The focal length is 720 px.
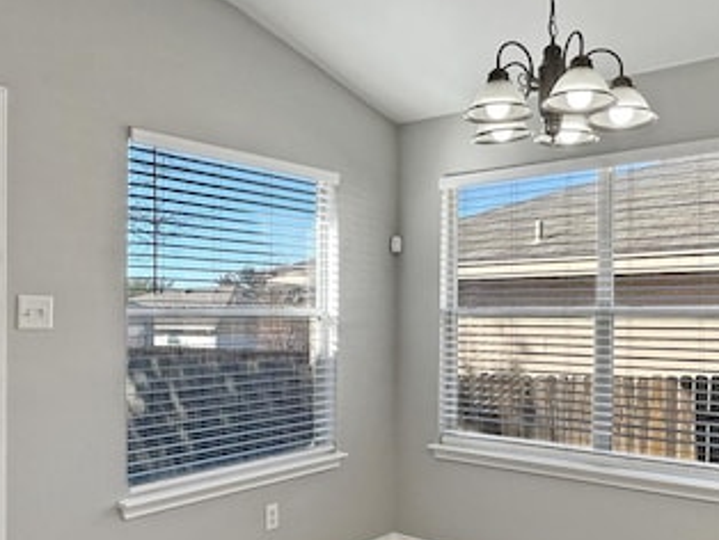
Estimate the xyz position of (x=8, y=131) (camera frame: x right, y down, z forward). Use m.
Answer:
(-1.22, -0.48, 2.63)

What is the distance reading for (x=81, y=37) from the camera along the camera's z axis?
286cm

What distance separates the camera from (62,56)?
2.81m

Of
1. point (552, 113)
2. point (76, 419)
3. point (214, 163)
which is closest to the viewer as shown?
point (552, 113)

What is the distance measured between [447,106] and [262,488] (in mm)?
2214

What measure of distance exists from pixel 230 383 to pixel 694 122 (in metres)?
2.42

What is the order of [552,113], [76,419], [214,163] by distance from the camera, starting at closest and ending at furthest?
[552,113] < [76,419] < [214,163]

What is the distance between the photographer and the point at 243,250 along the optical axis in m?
3.44

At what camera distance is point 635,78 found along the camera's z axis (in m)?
3.37

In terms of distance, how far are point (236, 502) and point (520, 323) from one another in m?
1.69

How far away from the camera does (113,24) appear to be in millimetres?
2956

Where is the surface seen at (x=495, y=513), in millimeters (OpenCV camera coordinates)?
(733, 1303, 3738)

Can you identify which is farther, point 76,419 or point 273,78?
point 273,78

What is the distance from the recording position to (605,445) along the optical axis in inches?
134

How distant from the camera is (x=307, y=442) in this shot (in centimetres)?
374

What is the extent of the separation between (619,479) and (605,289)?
2.97 ft

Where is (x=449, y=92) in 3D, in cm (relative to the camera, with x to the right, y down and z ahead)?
(49, -92, 382)

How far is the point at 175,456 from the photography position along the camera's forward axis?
313cm

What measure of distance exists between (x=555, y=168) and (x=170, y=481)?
2.34 m

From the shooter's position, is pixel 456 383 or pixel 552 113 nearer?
pixel 552 113

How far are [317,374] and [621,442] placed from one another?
5.15 feet

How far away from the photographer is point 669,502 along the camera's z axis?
313cm

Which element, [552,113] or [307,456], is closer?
[552,113]
